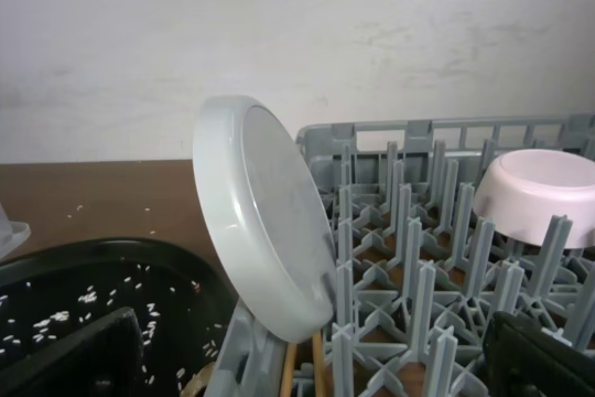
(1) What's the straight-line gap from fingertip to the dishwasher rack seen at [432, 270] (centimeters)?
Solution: That's about 15.5 centimeters.
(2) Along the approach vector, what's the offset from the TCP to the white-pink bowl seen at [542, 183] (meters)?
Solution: Roughly 0.208 meters.
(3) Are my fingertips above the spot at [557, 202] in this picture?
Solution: No.
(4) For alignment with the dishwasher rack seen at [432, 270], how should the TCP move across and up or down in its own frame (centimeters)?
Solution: To center the dishwasher rack seen at [432, 270] on the tool axis, the gripper moves 7.9 centimeters to the right and 6.6 centimeters down.
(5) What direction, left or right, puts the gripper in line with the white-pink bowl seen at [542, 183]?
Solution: Going by the photo, right.
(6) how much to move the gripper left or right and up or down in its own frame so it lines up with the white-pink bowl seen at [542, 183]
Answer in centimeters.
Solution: It's 19.7 centimeters to the right and 4.3 centimeters down.
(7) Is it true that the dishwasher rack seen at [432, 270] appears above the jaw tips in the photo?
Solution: Yes.
